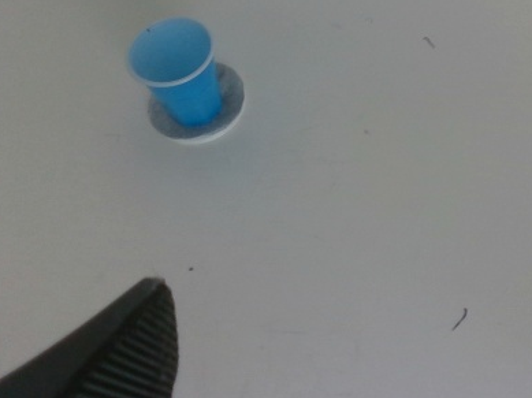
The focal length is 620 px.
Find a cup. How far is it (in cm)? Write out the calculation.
Position in the image: (171, 58)
Opposite edges: (164, 19), (183, 125)
Span in the image = √((183 - 164)² + (125 - 19)²) = 108 px
Physical span ≈ 9.1 cm
Distance = focal length · physical span / span in the image = 620 · 9.1 / 108 = 52.2 cm
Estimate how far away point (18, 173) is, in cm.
55.3
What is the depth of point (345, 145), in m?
0.535
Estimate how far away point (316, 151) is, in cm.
53.5
